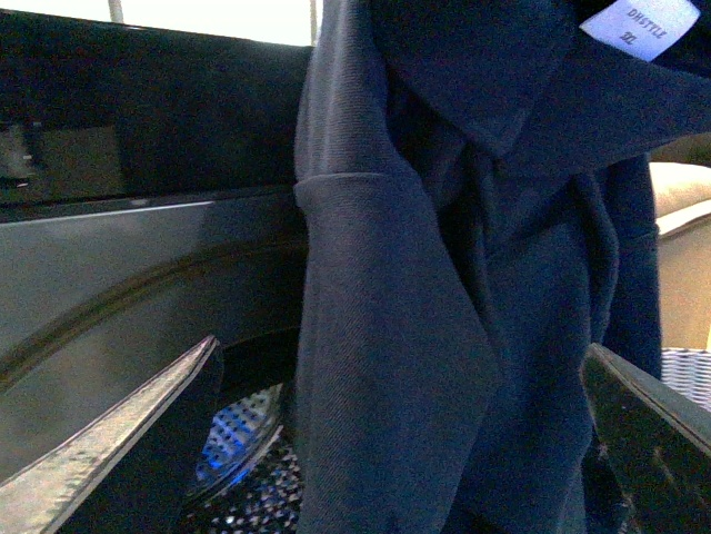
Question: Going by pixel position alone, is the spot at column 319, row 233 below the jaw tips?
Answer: no

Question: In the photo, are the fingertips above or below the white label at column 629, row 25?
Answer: below

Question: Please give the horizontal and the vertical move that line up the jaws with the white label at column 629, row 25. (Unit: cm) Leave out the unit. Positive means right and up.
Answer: [8.1, 6.5]

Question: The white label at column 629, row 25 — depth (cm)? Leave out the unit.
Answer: 14.6

